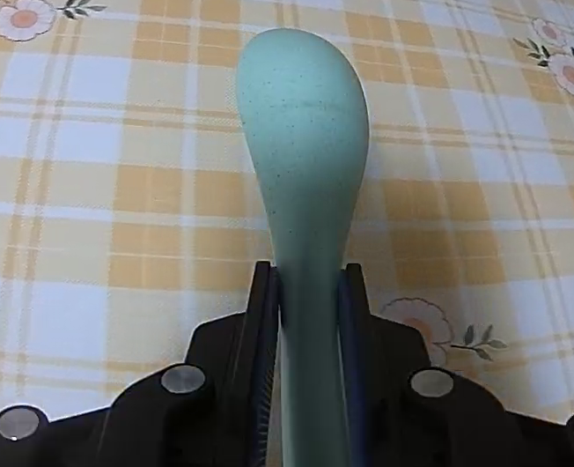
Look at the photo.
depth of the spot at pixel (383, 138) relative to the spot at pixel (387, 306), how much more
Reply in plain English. How much farther the spot at pixel (383, 138) is than the spot at pixel (387, 306) from the camera: 3.5 centimetres.
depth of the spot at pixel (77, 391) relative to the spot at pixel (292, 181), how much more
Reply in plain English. How much farther the spot at pixel (77, 391) is than the spot at pixel (292, 181) from the camera: 3.0 centimetres.
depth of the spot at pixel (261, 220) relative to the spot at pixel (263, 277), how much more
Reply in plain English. How much farther the spot at pixel (261, 220) is than the spot at pixel (263, 277) from the camera: 8.2 centimetres.
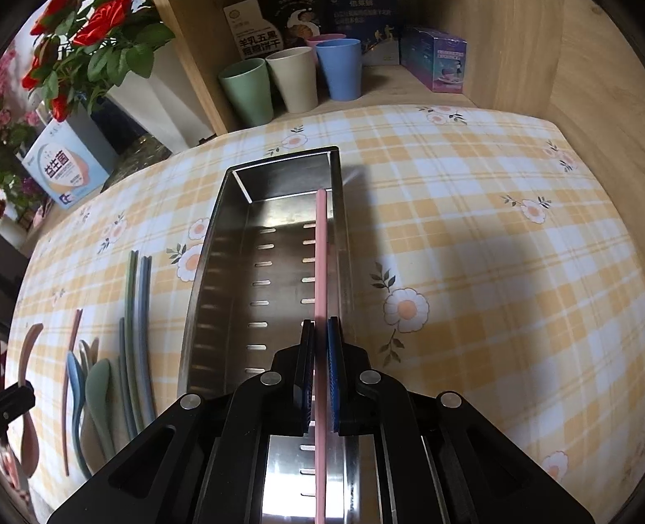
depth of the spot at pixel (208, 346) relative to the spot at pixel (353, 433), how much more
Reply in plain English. How much farther the spot at pixel (208, 346) is than the spot at pixel (353, 433) from the camera: 7.6 centimetres.
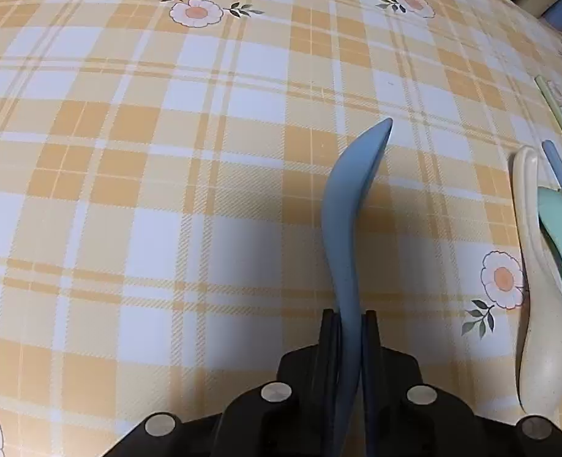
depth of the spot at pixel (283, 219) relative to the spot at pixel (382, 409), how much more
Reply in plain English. How much farther the spot at pixel (283, 219) is than the spot at pixel (382, 409) from the camera: 6.9 centimetres.
